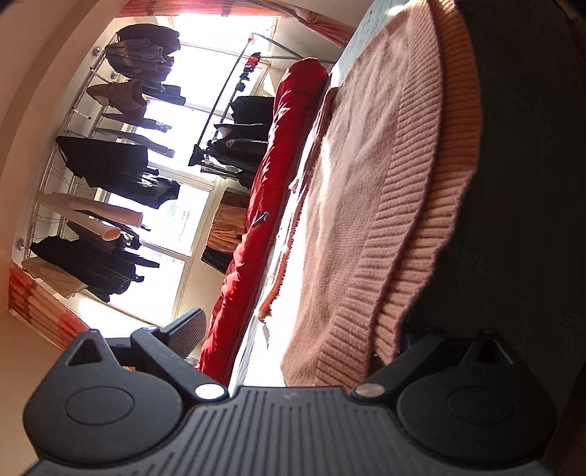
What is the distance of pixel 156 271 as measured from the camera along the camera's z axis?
2.599m

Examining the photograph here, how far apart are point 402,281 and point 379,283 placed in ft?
0.053

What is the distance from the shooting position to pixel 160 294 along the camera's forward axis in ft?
8.622

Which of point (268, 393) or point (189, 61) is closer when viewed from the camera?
point (268, 393)

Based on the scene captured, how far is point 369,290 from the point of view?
15.2 centimetres

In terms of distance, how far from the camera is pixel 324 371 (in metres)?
0.168

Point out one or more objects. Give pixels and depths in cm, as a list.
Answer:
- pink sweater (366, 182): 21.1 cm
- red quilt (278, 175): 98.9 cm

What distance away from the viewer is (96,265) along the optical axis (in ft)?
5.884

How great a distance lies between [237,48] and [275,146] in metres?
2.413

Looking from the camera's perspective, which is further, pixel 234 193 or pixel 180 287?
pixel 180 287

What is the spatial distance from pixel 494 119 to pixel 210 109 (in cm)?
302.7

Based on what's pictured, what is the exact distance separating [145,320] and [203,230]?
3.951 ft

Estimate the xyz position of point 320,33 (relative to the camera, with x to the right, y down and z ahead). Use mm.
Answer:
(251, -1767, 1734)

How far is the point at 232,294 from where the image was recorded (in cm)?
100.1

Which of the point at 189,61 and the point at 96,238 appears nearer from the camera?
the point at 96,238

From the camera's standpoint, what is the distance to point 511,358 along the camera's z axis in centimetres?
6.2

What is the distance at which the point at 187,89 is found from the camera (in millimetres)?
2523

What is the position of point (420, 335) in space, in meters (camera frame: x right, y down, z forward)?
(0.051, 0.034, 0.094)
